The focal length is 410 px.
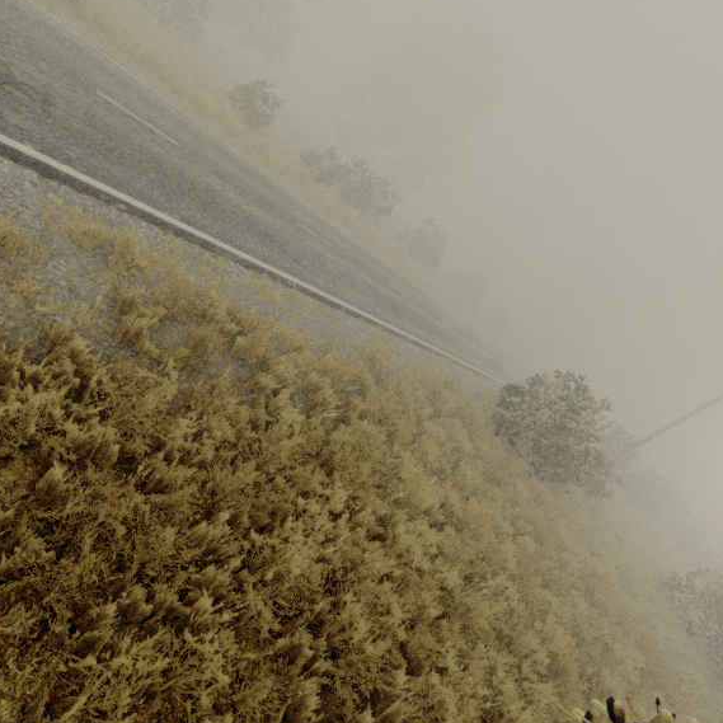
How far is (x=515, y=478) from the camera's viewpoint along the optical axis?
11792mm

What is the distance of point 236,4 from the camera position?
29.4 meters

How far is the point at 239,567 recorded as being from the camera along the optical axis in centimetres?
376

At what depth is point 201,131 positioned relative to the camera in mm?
12265

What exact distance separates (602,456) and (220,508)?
14.9m

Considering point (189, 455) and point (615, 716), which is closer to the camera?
point (615, 716)

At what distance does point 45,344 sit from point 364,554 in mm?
4059

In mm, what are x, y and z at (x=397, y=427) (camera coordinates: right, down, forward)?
(667, 1245, 7609)

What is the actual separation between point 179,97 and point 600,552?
20.5 meters

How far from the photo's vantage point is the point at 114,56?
37.2 ft

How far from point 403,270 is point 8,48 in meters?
20.9

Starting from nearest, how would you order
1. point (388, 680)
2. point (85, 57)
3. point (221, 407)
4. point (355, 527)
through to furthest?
point (388, 680)
point (221, 407)
point (355, 527)
point (85, 57)

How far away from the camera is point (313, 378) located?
6.85 metres

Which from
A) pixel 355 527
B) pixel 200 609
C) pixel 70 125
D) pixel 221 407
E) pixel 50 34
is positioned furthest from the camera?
pixel 50 34

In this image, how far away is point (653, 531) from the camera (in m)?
28.8

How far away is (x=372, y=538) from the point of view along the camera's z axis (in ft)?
19.2

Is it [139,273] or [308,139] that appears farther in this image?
[308,139]

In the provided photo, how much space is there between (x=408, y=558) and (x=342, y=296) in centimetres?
774

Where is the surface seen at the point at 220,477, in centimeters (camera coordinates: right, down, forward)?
(-151, 124, 434)

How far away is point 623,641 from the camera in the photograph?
9140 millimetres

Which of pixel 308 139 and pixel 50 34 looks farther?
pixel 308 139

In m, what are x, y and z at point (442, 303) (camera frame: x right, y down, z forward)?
(5.76, -4.12, 28.92)
